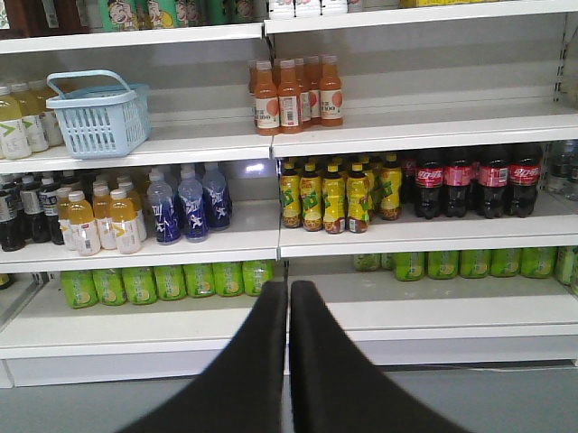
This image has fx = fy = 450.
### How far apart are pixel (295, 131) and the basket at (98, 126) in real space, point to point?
0.47 m or so.

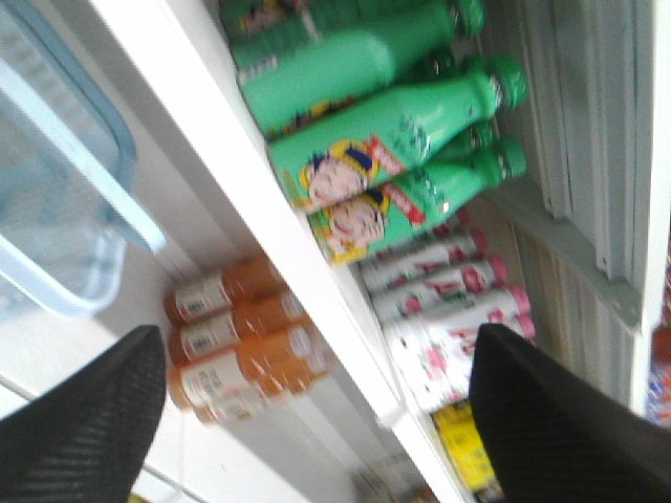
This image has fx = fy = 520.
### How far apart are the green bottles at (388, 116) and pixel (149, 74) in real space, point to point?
0.18 m or so.

